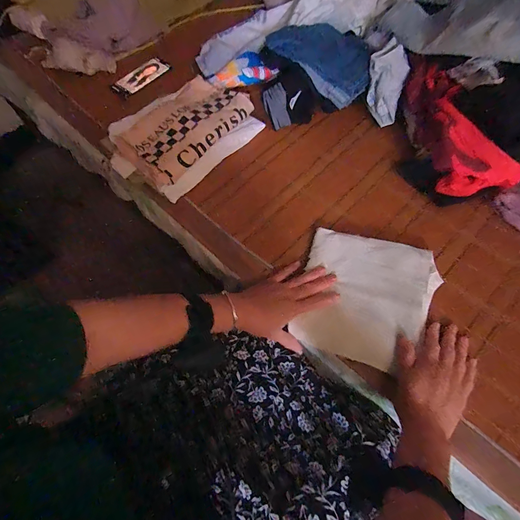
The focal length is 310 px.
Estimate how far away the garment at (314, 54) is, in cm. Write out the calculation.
Opposite edges: (285, 26), (363, 93)
Real size ≈ 22.9 cm
Size in pixels = sqrt((363 - 285)^2 + (93 - 26)^2) = 103 px
Distance = focal length * real size / size in pixels = 310 * 22.9 / 103 = 68.9 cm
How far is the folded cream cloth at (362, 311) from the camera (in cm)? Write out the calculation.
Opposite edges: (305, 268), (430, 306)
Real size ≈ 21.4 cm
Size in pixels = sqrt((430 - 305)^2 + (306 - 268)^2) = 131 px
Distance = focal length * real size / size in pixels = 310 * 21.4 / 131 = 50.6 cm
